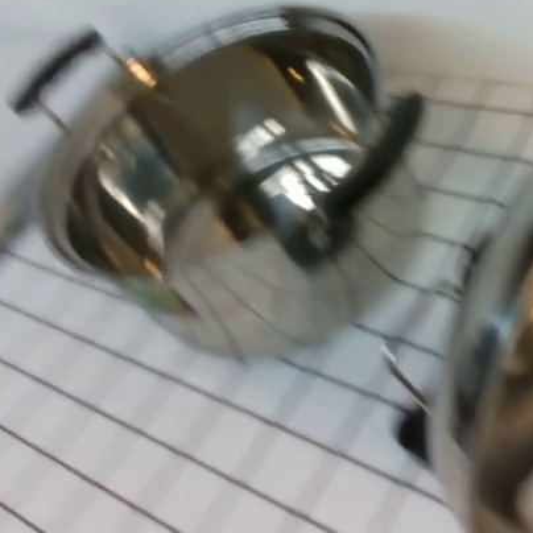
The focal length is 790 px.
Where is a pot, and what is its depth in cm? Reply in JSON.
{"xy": [230, 182], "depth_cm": 63.8}
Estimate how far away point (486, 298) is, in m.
0.25
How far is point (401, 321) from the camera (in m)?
0.52
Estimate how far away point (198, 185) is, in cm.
62.9
